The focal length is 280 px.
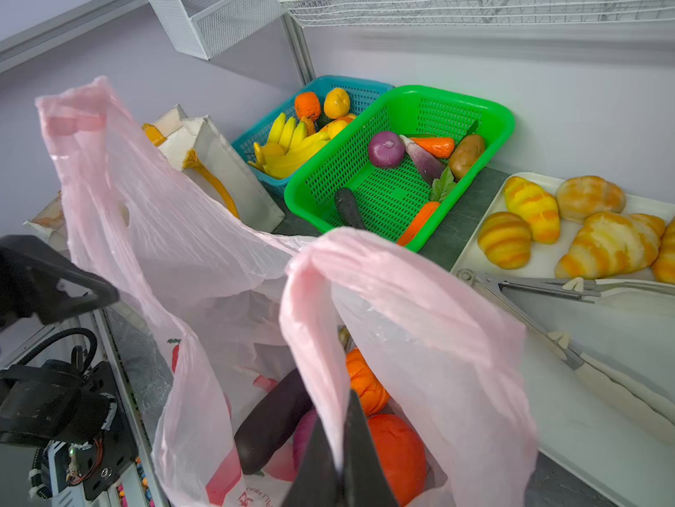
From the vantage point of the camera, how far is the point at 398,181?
571 millimetres

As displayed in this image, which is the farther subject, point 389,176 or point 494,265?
point 389,176

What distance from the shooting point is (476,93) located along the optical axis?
51.3 cm

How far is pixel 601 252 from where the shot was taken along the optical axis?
360mm

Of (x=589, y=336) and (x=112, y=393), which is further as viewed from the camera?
(x=112, y=393)

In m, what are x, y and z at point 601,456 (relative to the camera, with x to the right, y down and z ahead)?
(0.260, 0.188, 0.286)

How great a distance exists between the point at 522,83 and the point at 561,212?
205 mm

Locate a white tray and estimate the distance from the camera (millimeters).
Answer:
(592, 433), 296 millimeters

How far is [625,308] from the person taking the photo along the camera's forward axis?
346mm

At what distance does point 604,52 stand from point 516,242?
256mm

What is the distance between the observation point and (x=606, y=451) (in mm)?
287

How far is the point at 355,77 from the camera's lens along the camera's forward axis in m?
0.69

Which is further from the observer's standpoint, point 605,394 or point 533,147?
point 533,147

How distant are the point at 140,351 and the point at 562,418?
640 mm

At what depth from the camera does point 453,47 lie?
1.611ft

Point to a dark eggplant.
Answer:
[271,421]

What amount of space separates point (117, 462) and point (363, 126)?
65.0 cm

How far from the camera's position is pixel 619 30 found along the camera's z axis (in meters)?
0.34

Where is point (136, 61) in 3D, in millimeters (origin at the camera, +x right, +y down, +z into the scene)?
(-390, -348, 539)
